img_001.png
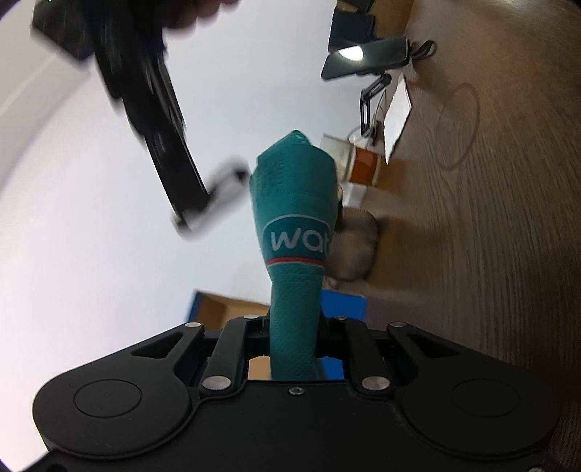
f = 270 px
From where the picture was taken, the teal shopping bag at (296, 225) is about 10.0cm away.
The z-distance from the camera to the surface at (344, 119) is 99.8cm.
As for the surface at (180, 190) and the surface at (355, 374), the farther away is the surface at (180, 190).
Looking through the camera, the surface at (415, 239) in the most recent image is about 25.8cm away.
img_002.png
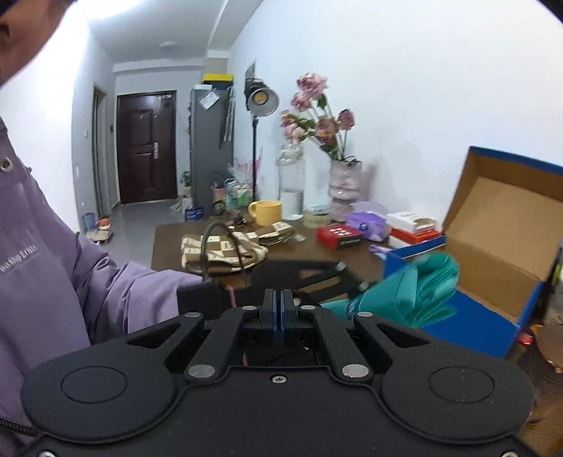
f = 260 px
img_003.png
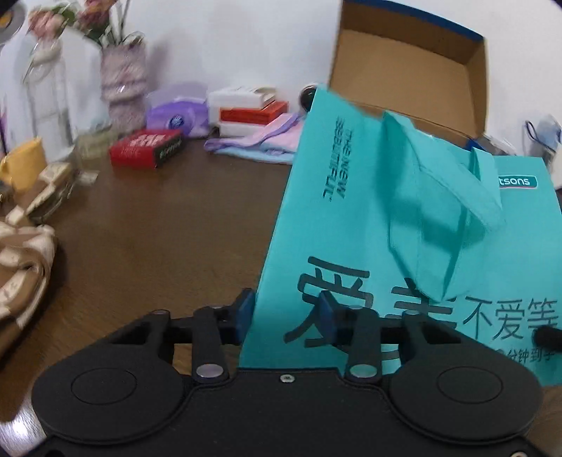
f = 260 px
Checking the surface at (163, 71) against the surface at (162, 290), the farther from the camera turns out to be the surface at (163, 71).
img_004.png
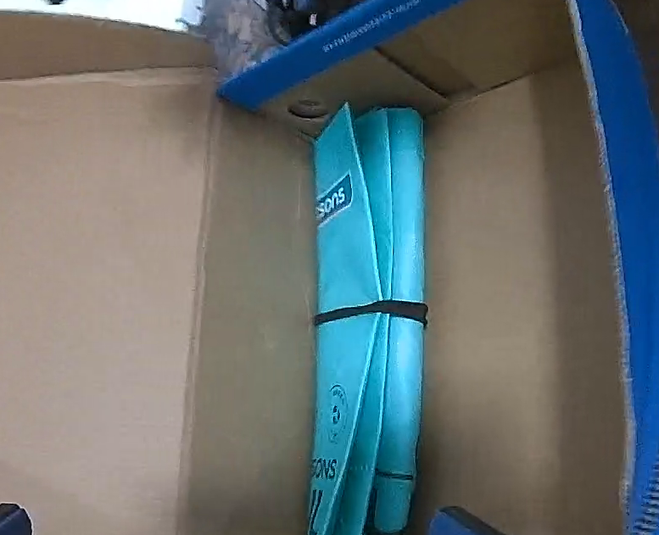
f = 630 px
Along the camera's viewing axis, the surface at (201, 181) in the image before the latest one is 33.1cm out.
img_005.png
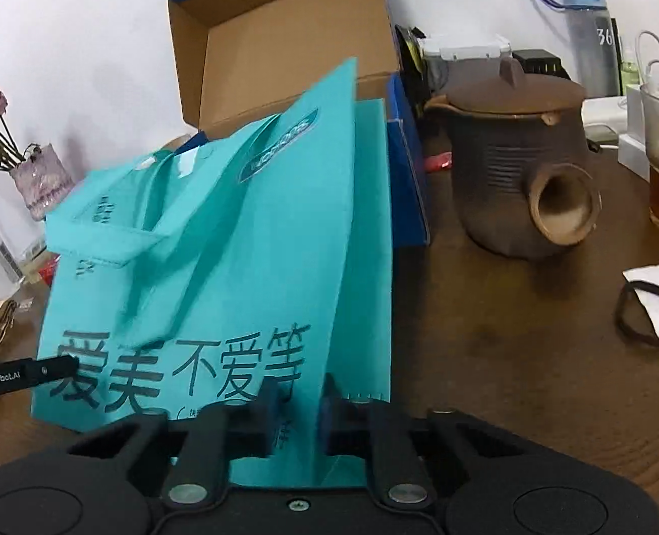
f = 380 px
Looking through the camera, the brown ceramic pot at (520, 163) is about 17.1cm away.
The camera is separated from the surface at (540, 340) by 17.2cm.
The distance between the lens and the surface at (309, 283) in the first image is 9.9cm.
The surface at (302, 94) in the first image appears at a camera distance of 102.0cm.
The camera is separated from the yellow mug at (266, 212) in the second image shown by 91.8cm.
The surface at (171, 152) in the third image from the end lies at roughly 39.6cm from the camera.
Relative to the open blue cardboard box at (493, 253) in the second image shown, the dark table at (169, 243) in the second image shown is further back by 36.7cm.
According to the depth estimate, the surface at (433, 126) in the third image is 38.9cm from the camera.
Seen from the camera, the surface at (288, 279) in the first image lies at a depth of 9.9cm.
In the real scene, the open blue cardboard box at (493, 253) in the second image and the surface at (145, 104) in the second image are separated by 502.1cm, point to point.
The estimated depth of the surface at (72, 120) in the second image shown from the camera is 226.3cm.
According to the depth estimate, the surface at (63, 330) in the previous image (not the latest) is 31.6cm from the camera.
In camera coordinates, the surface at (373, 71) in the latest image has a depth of 38.4cm.
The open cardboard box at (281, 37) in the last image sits 43.1cm from the camera.
